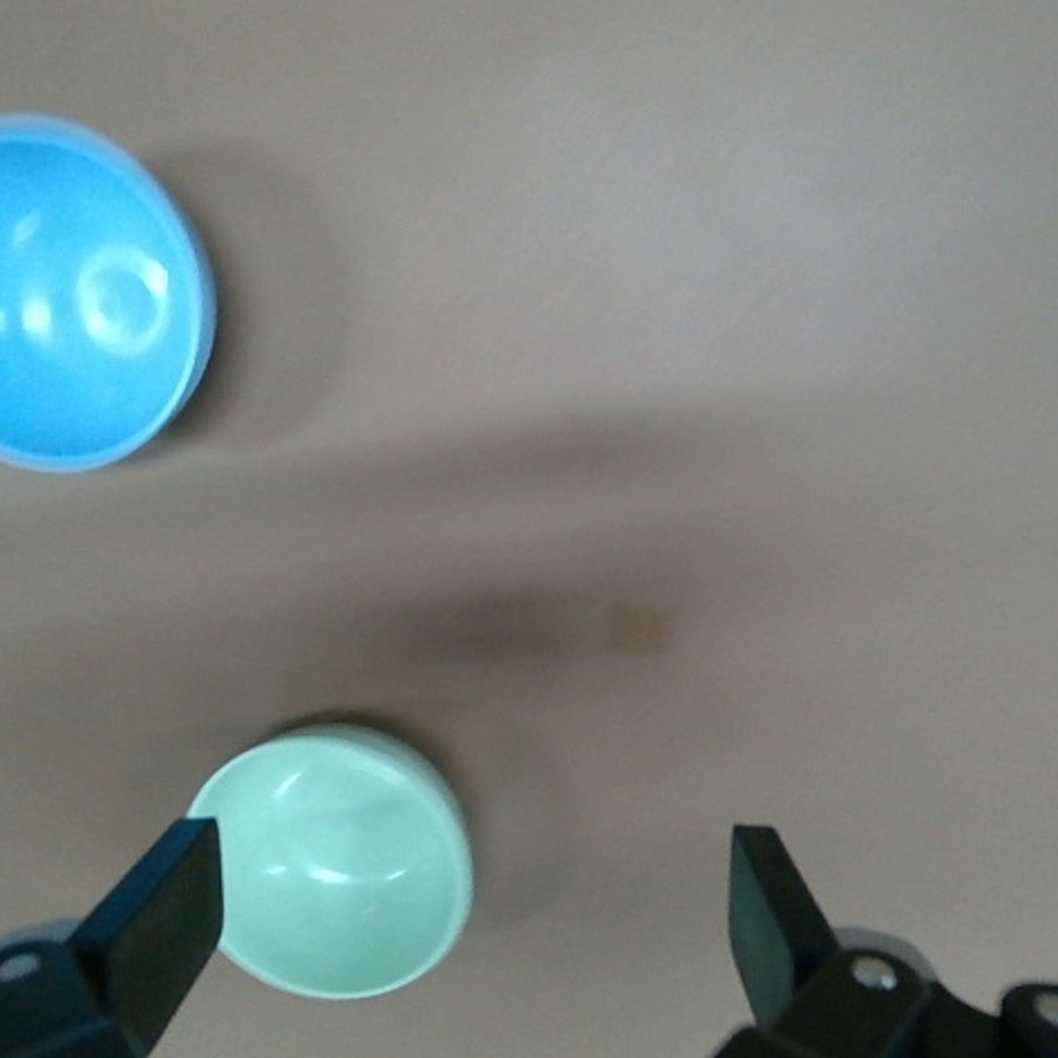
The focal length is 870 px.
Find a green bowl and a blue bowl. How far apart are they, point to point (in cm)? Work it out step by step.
Green bowl: at (347, 868), depth ~ 43.3 cm
Blue bowl: at (50, 296), depth ~ 38.3 cm
Offset in the image plane ~ 30.1 cm
Depth offset = 43.3 - 38.3 = 5.0 cm
Total distance = sqrt(offset in the image plane**2 + depth offset**2) = sqrt(30.1**2 + 5.0**2) = 30.5 cm
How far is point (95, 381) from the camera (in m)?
0.390
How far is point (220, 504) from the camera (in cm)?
41.5
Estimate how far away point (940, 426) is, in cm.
37.7
